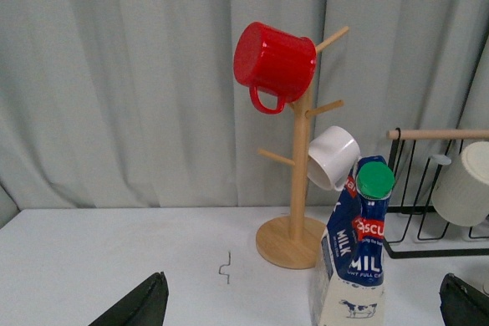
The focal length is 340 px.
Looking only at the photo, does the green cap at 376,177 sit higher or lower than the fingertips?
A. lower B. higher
B
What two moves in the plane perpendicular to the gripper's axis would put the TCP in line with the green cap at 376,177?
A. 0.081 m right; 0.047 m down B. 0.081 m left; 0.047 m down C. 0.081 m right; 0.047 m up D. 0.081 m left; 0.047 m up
A
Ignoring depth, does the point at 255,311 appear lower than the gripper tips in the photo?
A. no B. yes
B
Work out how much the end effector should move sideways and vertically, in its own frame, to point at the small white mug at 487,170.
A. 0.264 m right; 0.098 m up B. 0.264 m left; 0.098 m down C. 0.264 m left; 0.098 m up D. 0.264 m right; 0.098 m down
D
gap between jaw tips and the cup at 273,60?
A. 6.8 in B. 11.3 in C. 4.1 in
B
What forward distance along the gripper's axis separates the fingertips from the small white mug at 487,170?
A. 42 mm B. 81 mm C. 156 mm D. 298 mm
D
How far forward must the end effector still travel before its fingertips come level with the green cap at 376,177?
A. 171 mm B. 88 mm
A
